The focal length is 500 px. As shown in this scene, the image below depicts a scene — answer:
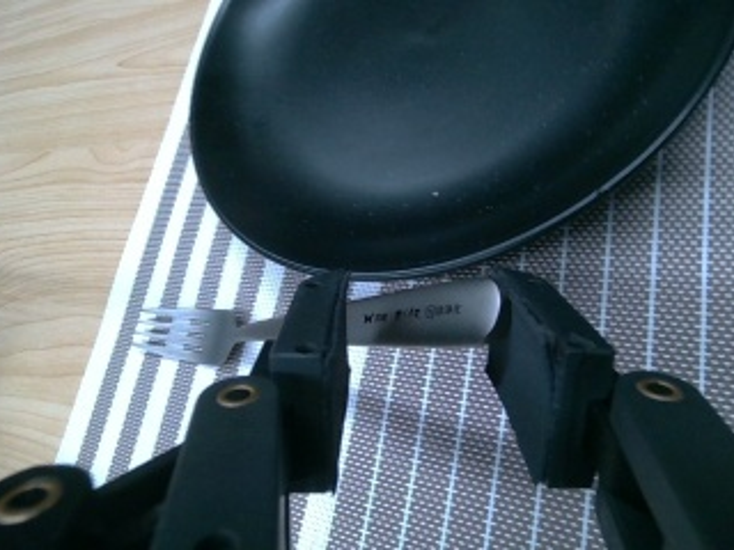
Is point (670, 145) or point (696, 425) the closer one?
point (696, 425)

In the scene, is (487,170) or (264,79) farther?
(264,79)

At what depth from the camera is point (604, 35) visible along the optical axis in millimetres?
165

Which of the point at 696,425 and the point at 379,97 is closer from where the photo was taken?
the point at 696,425

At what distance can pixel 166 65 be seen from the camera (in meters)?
0.295

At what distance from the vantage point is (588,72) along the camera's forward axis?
163 millimetres

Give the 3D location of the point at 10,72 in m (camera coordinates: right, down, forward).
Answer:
(-0.276, -0.157, 0.391)

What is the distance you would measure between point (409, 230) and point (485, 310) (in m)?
0.081

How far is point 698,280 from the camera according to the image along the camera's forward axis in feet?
0.453

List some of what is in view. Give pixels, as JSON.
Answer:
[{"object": "fork", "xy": [418, 315]}]

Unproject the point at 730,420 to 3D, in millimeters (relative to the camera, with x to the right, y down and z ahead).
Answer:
(94, 38, 125)

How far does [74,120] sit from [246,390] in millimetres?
326

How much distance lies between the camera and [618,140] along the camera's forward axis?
141mm

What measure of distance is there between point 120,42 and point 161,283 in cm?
19.1

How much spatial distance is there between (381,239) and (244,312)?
0.074 meters

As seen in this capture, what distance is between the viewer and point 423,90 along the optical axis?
194 millimetres

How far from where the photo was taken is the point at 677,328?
137mm

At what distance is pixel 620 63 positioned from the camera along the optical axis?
0.519ft
